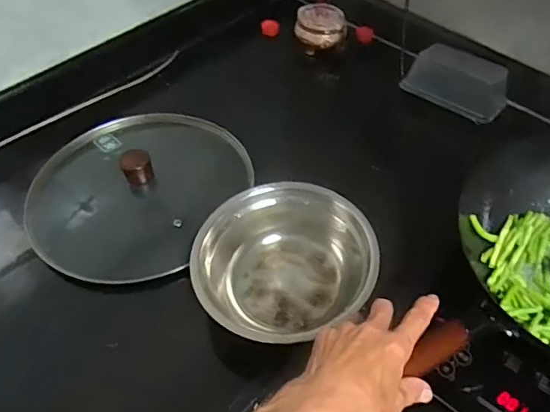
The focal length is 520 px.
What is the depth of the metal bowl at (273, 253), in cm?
62.1
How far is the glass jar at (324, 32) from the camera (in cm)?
96.6
